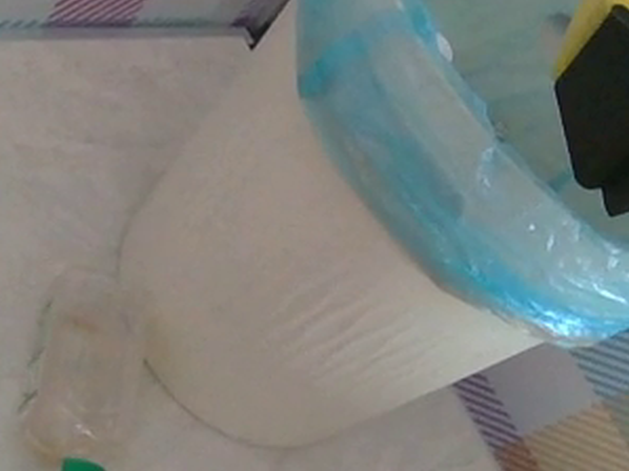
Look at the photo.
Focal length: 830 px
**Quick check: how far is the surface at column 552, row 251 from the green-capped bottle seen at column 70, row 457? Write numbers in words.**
Twenty-six centimetres

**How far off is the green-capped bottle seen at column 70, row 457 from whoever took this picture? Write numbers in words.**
Forty-two centimetres

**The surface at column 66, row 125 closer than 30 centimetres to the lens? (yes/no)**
No

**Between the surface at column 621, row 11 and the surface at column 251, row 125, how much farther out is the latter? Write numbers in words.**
Nineteen centimetres

